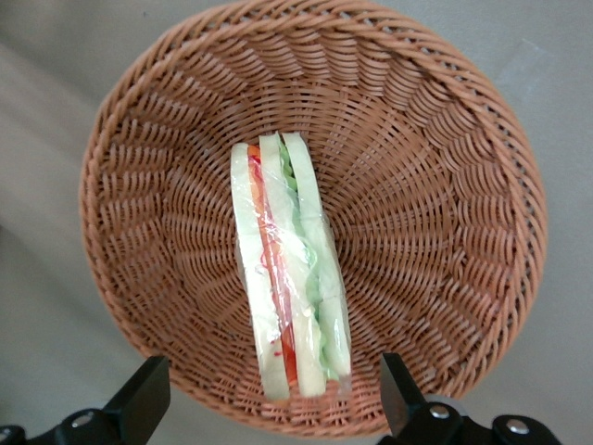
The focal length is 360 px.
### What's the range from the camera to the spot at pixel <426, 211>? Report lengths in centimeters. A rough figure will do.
25 cm

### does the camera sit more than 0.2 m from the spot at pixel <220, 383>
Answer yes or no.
Yes

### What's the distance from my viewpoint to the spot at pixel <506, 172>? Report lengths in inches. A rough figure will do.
7 in

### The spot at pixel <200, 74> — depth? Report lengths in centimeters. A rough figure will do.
22 cm

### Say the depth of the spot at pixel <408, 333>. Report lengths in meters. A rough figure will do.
0.28 m

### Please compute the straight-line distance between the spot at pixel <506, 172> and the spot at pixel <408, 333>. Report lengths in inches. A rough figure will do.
6 in

